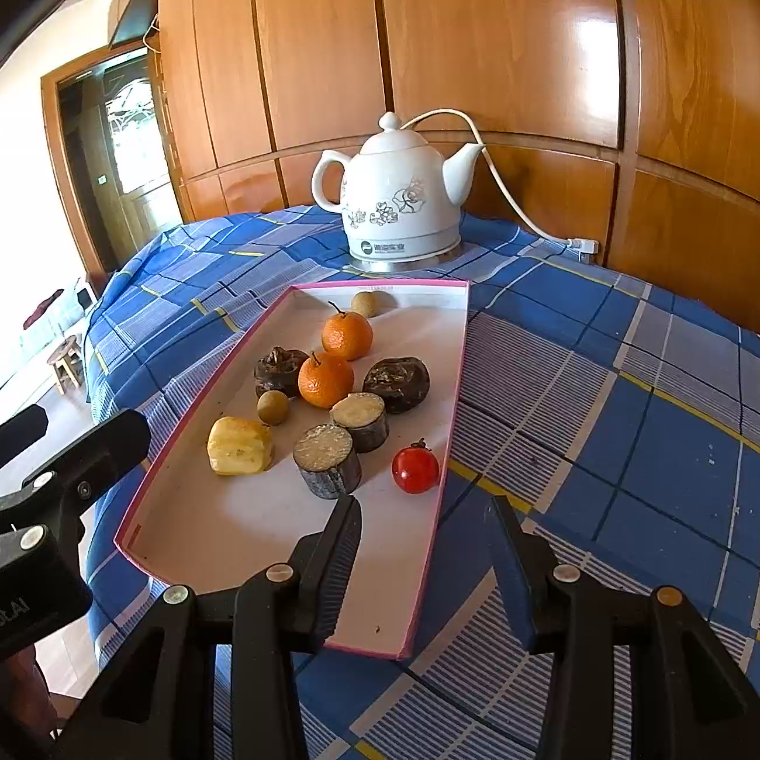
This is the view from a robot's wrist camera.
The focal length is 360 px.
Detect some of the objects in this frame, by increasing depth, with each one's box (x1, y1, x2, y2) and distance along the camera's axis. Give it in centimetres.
dark purple cylindrical slice: [293, 424, 361, 500], 18.9 cm
white tray: [115, 280, 468, 659], 19.0 cm
red cherry tomato: [392, 438, 440, 494], 19.1 cm
yellow food chunk: [207, 417, 274, 475], 20.6 cm
dark purple cylindrical slice: [330, 392, 389, 453], 21.2 cm
dark brown wrinkled mushroom: [362, 357, 430, 414], 23.1 cm
small brown round fruit: [257, 390, 289, 426], 23.5 cm
dark brown wrinkled mushroom: [254, 346, 309, 398], 25.1 cm
small brown round fruit: [351, 291, 378, 318], 32.3 cm
white electric kettle: [312, 112, 483, 268], 35.0 cm

